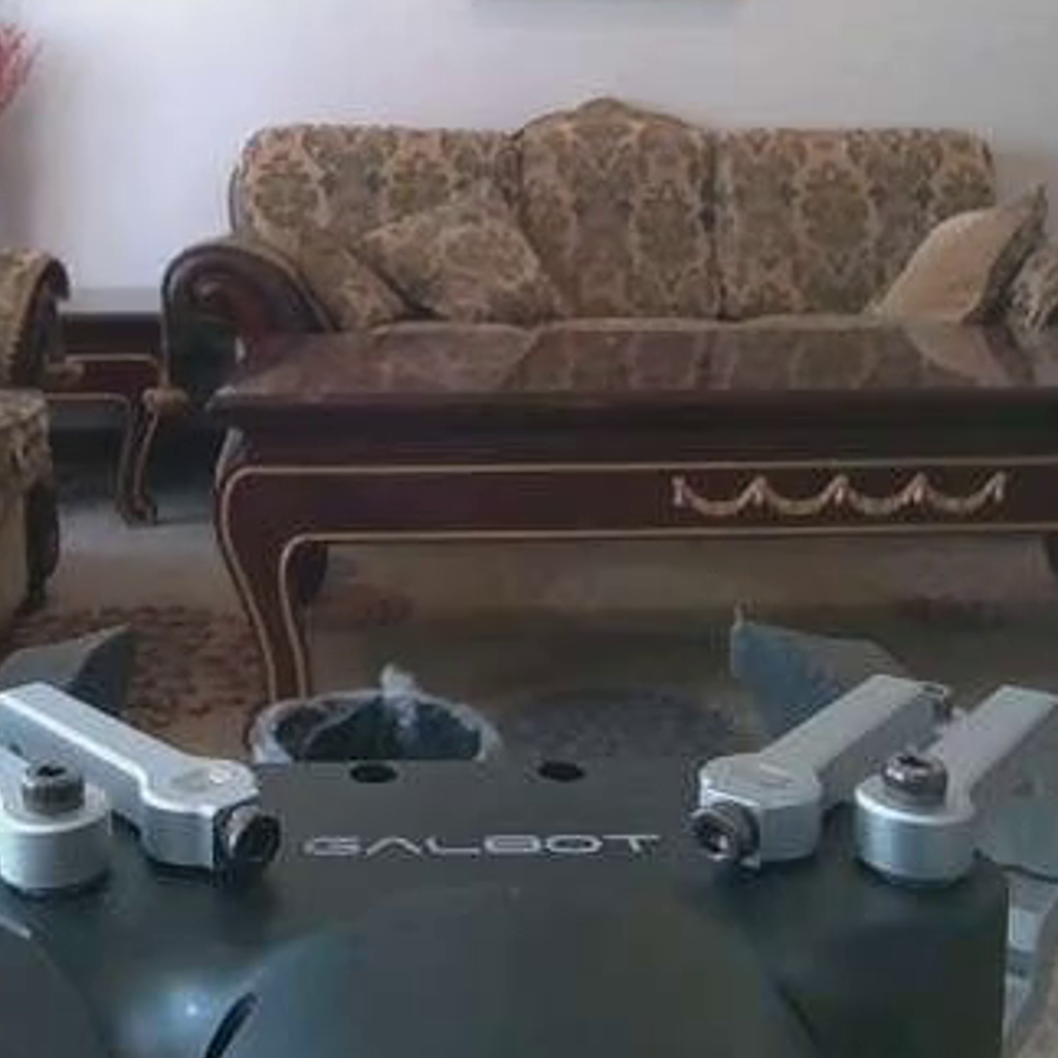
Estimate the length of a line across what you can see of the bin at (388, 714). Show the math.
Actual size ≈ 21.0 cm
Opposite edges: (259, 716), (475, 713)
Size in pixels = sqrt((475 - 259)^2 + (716 - 713)^2) = 216 px
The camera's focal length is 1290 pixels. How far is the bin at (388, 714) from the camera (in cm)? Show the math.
Depth = focal length * actual size / size in pixels = 1290 * 21.0 / 216 = 125.4 cm
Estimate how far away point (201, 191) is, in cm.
370.3
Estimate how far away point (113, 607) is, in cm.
237.9
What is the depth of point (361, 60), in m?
3.675
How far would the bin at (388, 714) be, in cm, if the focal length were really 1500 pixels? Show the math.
Depth = focal length * actual size / size in pixels = 1500 * 21.0 / 216 = 145.8 cm
